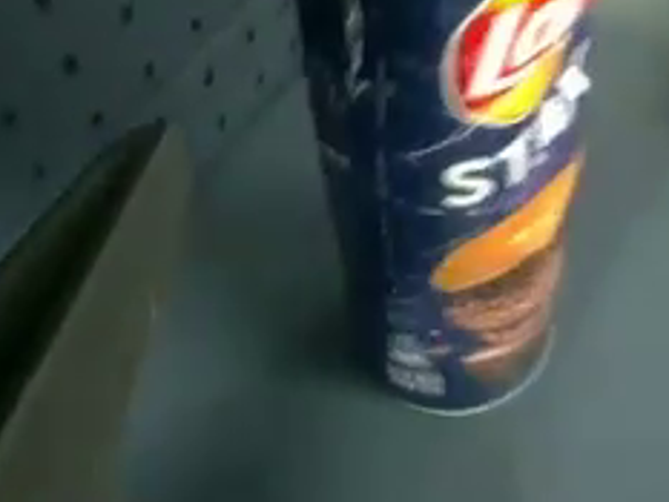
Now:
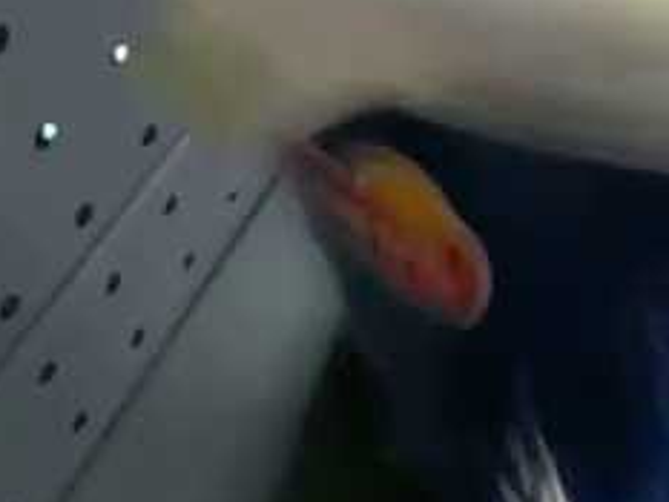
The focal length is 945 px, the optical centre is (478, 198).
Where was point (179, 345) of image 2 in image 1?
[252, 135]
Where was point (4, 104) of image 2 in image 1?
out of view
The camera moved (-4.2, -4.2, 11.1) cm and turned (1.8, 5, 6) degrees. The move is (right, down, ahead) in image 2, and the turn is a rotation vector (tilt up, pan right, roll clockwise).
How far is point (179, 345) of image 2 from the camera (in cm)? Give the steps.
Same point in image 1: (252, 135)
Lens distortion: small
Without the rotation = (252, 135) rotated by (-1.8, -5, -6) degrees = (159, 192)
Shift in y = 192 - 345 = -153 px
Pixels from centre = 192 - 198 = -6 px
Depth = (focal length * move down - pixels from centre * move ahead) / shift = (945 * (-4.2) - (-6) * 11.1) / (-153) = (-3969 - (-66.6)) / (-153) = -3902.4 / (-153) = 25.5 cm
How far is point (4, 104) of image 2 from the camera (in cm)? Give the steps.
Same point in image 1: out of view, so can't triangulate
Depth ≈ 17.2 cm
